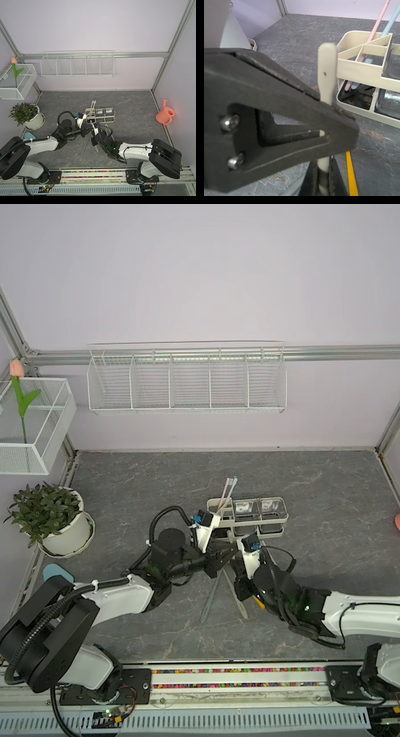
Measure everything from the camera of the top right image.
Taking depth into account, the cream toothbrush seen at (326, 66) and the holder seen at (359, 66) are 12 centimetres apart.
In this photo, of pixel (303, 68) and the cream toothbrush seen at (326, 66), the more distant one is pixel (303, 68).
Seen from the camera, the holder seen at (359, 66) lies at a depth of 15 centimetres.
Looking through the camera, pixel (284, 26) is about 57 centimetres away.
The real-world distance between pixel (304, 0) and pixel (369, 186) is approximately 69 centimetres.
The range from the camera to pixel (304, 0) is 57 centimetres.
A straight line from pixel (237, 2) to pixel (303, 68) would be 44 centimetres long.
